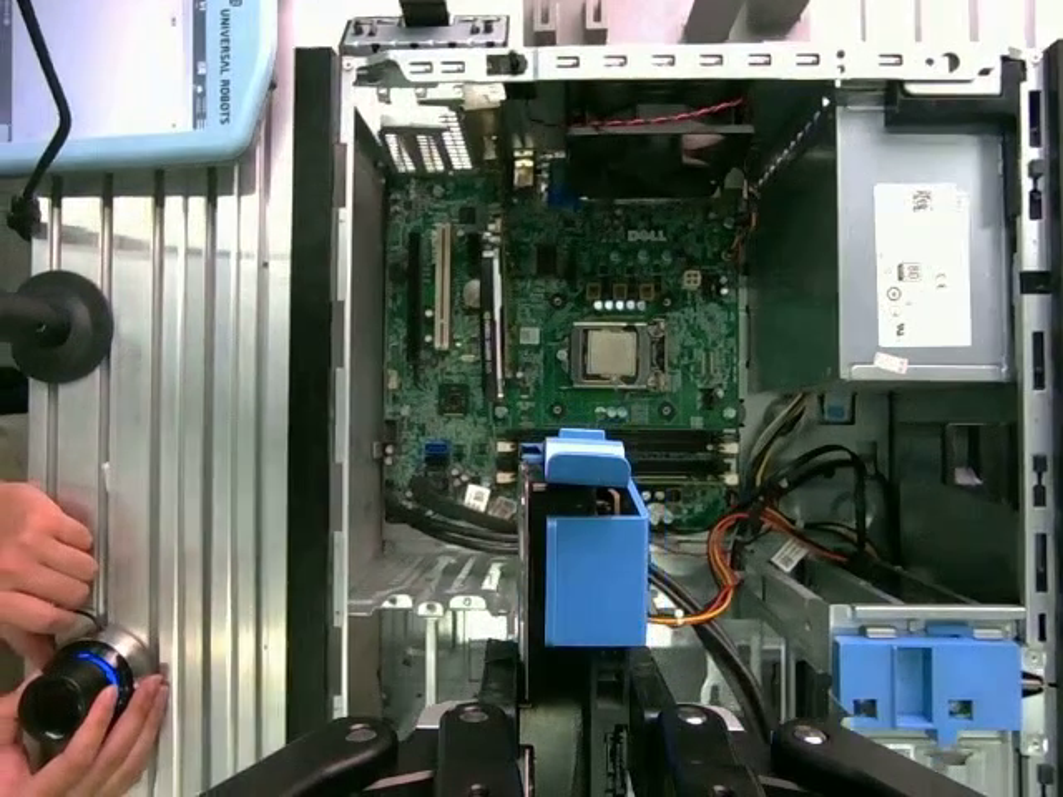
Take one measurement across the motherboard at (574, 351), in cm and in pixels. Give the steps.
Physical span: about 24.3 cm
Endpoints: (387, 338), (738, 363)
Apparent span = sqrt((738 - 387)^2 + (363 - 338)^2) = 352 px
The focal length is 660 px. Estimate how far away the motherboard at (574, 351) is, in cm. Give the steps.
Depth = focal length * physical span / apparent span = 660 * 24.3 / 352 = 45.6 cm
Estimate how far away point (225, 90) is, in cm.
44.3
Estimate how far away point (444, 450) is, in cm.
44.7
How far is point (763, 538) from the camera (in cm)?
44.0
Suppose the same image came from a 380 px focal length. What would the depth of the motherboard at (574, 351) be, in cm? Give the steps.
Depth = focal length * physical span / apparent span = 380 * 24.3 / 352 = 26.2 cm
